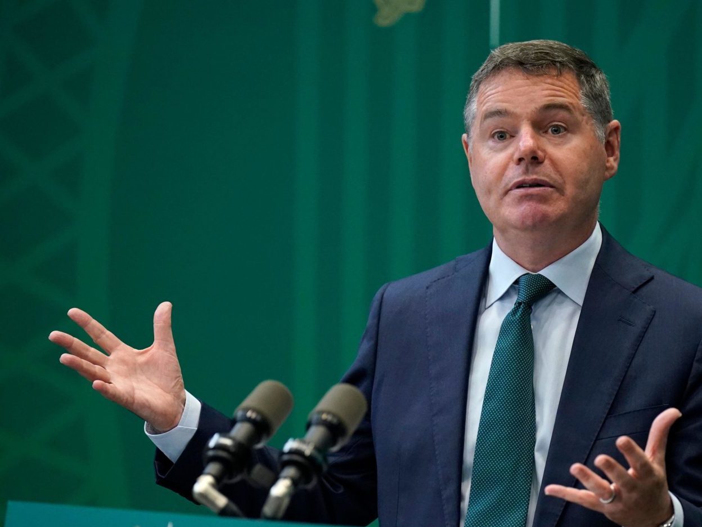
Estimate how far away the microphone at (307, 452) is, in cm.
366.7
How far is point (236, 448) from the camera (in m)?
3.672
